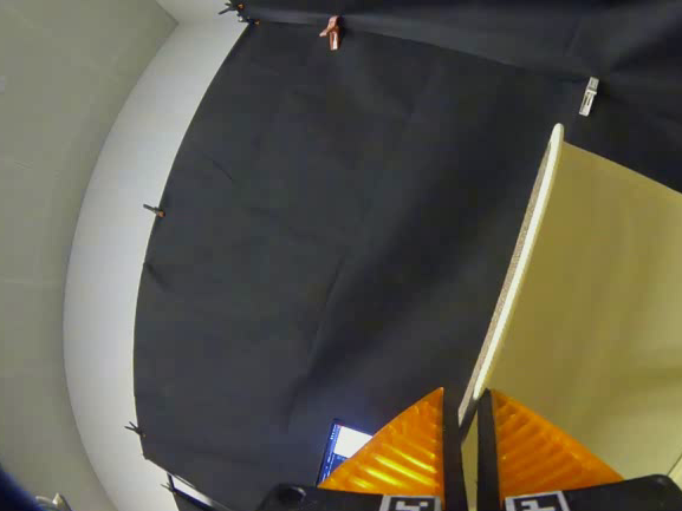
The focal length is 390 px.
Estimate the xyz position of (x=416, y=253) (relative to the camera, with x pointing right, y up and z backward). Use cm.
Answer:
(17.9, 0.6, -91.7)

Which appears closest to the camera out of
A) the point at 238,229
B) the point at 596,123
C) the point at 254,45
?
the point at 596,123

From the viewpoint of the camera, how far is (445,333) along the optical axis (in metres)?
0.857

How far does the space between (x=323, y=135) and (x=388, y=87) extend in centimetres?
24.8

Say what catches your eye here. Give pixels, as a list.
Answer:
- pale room wall [21,181]

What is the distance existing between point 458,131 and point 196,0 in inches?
109.57

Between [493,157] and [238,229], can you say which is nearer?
[493,157]

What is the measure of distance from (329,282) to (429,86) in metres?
0.676

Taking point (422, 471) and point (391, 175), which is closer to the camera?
point (422, 471)

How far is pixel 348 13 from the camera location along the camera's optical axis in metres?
1.103

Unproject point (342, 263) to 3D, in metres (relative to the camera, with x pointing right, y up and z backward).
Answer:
(0.002, -0.024, -0.992)

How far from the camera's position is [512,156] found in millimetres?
847

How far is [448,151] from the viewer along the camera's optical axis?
0.924m

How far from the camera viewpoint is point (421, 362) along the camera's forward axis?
867 mm

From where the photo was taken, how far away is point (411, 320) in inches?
35.21

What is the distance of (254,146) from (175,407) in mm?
1026

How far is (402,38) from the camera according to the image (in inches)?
41.68

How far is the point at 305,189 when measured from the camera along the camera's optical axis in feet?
3.562
